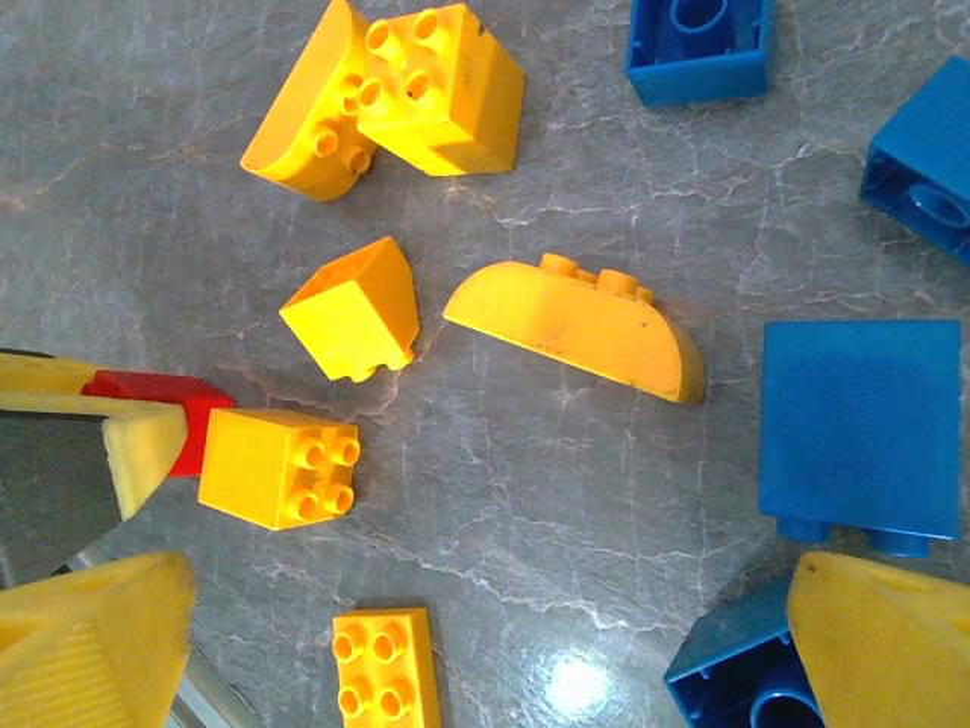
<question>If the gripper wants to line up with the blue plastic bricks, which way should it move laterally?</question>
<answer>right</answer>
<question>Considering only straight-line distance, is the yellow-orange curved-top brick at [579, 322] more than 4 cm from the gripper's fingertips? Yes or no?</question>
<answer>yes</answer>
